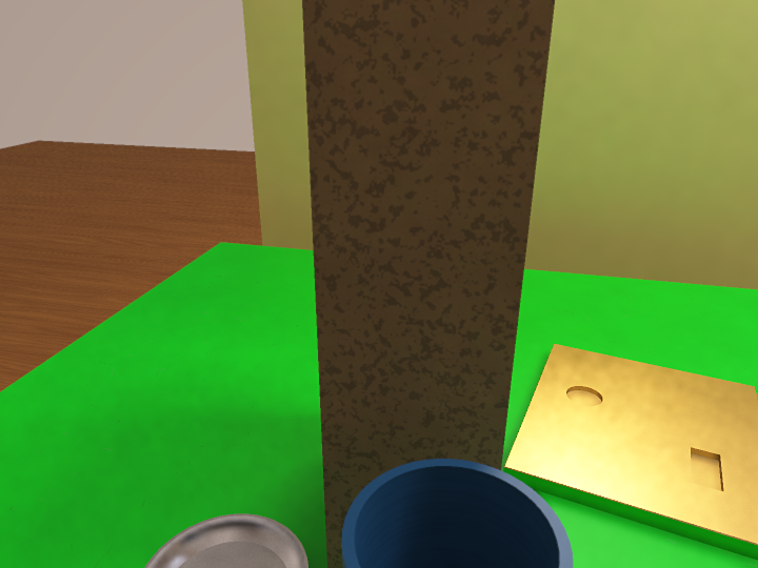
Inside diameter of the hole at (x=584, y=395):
2.4 cm
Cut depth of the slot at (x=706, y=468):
0.4 cm
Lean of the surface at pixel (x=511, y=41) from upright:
0 degrees
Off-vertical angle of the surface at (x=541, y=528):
1 degree
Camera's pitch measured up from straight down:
66 degrees
